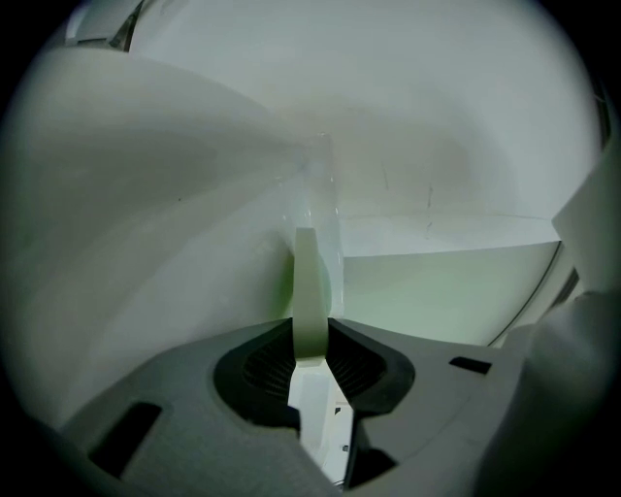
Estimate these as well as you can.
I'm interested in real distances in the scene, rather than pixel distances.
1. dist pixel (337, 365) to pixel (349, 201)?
Somewhere around 25.9 cm.
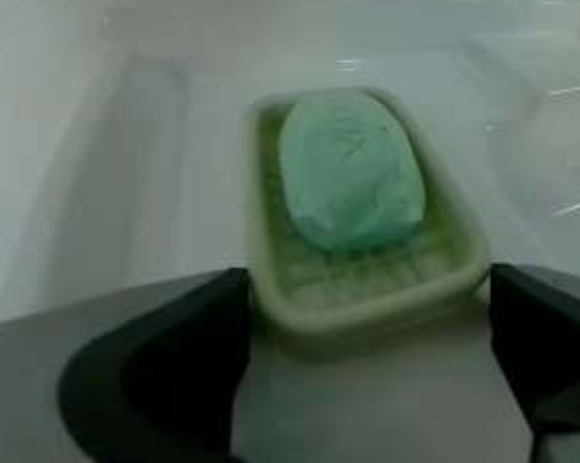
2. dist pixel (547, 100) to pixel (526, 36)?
Somewhere around 7.9 cm.
